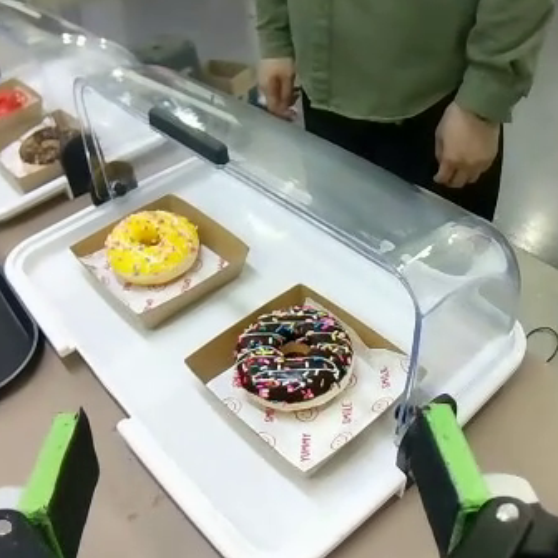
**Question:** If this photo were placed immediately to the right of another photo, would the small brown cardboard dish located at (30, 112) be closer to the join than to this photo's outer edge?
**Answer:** Yes.

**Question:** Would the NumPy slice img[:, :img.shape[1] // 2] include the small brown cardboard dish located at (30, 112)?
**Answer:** Yes.

